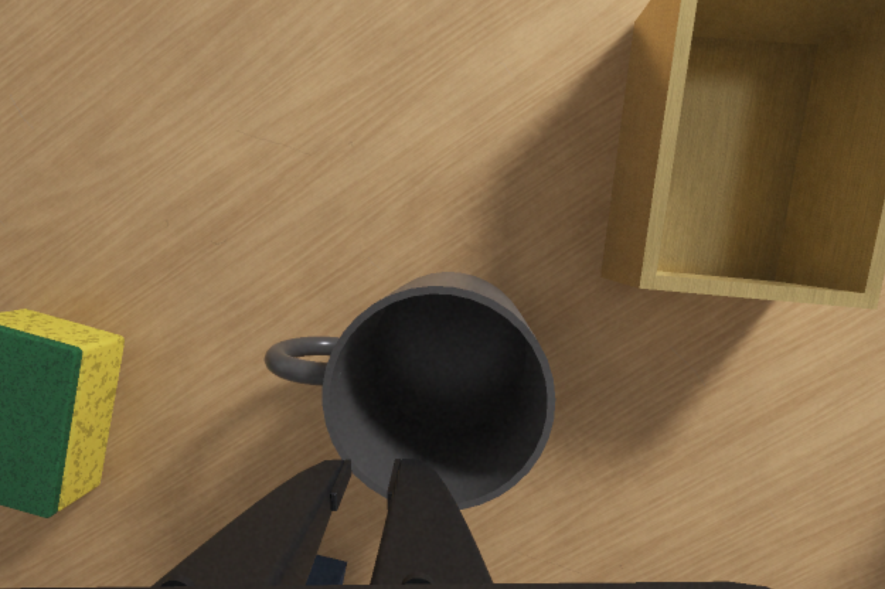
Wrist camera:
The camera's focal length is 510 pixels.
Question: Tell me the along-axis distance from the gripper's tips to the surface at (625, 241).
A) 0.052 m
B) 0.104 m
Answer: B

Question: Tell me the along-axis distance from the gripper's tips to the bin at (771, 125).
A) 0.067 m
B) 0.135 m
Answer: B

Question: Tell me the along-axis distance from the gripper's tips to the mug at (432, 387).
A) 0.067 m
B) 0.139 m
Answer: B

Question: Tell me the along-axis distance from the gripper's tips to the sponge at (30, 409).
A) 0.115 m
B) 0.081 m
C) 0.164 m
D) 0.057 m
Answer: A

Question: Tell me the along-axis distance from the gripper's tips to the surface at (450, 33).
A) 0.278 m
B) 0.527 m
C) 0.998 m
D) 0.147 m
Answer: D

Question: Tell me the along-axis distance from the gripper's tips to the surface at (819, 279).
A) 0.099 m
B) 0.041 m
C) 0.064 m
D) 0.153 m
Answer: A

